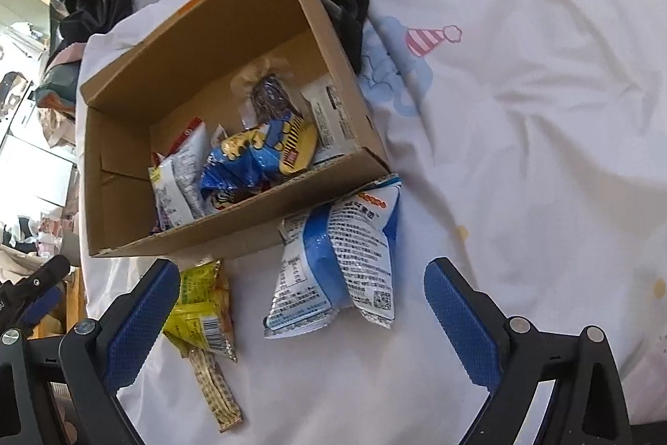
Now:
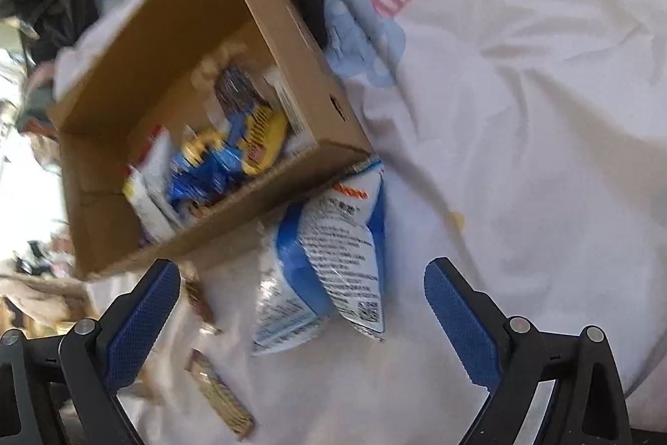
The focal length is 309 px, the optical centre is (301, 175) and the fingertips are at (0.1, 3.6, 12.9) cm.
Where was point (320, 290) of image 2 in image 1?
[339, 279]
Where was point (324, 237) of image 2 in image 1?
[349, 233]
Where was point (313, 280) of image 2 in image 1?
[335, 269]
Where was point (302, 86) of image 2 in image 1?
[348, 102]
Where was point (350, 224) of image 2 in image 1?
[371, 226]
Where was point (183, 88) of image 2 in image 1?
[219, 90]
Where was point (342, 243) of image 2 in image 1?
[364, 240]
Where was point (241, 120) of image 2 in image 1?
[279, 125]
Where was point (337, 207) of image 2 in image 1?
[360, 211]
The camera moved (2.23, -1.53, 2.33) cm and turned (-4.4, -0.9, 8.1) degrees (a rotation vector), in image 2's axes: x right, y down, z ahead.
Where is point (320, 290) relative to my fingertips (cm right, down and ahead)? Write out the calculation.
Match in image 1: (339, 279)
Lens distortion: small
With the camera's turn undone = (339, 279) rotated by (4.4, 0.9, -8.1) degrees = (355, 247)
Parallax in y = 247 − 290 = -43 px
Pixels from centre = 247 − 175 = 72 px
Depth = (focal length × move down − pixels from centre × move ahead) / parallax = (309 × (-1.53) − 72 × 2.33) / (-43) = (-472.77 − 167.76) / (-43) = -640.53 / (-43) = 14.9 cm
Right of the camera ≈ 0.9 cm
Down from the camera ≈ 5.8 cm
Offset = (right, down, depth) − fingertips = (0.9, 5.8, 14.9) − (0.1, 3.6, 12.9) = (0.8, 2.2, 2.0) cm
Between the fingers? no
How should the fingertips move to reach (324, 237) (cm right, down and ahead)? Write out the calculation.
Match in image 1: (349, 233)
Lens distortion: small
With the camera's turn undone = (349, 233) rotated by (4.4, 0.9, -8.1) degrees = (359, 201)
Parallax in y = 201 − 237 = -36 px
Pixels from centre = 201 − 175 = 26 px
Depth = (focal length × move down − pixels from centre × move ahead) / parallax = (309 × (-1.53) − 26 × 2.33) / (-36) = (-472.77 − 60.58) / (-36) = -533.35 / (-36) = 14.8 cm
Right of the camera = (x − centre x) × depth / focal length = (324 − 301) × 14.8 / 309 = 1.1 cm
Down from the camera = (y − centre y) × depth / focal length = (237 − 175) × 14.8 / 309 = 3.0 cm
Offset = (right, down, depth) − fingertips = (1.1, 3.0, 14.8) − (0.1, 3.6, 12.9) = (1.0, -0.6, 1.9) cm
Between the fingers? no
